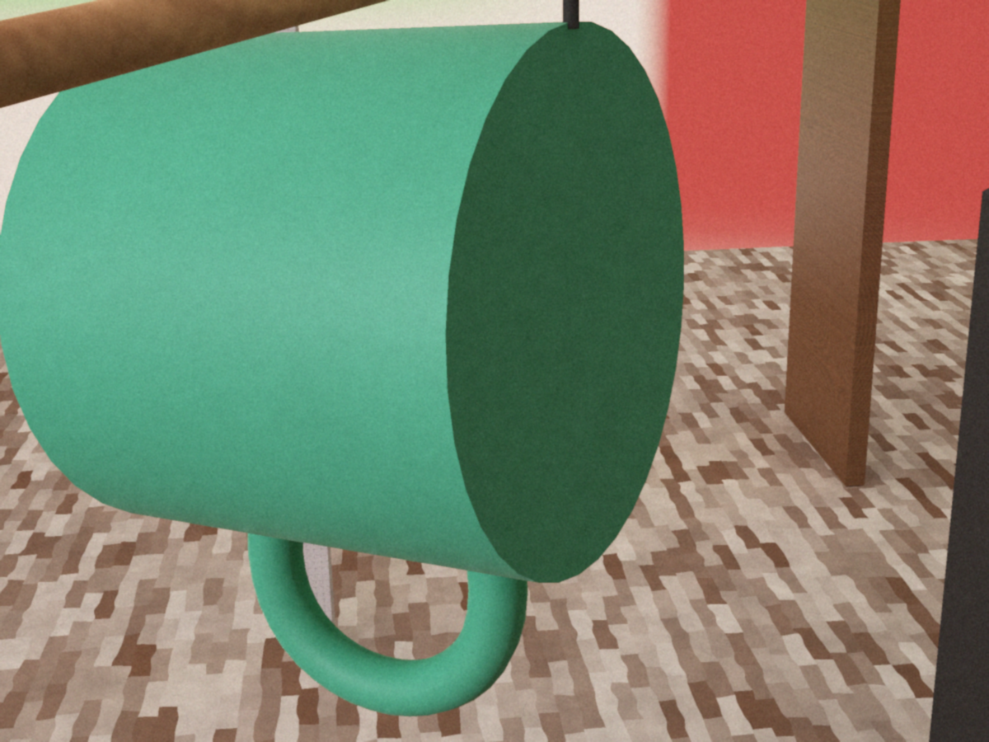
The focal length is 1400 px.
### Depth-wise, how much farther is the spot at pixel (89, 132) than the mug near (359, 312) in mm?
29 millimeters

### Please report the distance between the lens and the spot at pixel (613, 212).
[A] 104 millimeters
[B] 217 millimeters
B

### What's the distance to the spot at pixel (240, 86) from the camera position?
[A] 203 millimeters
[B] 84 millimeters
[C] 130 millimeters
A

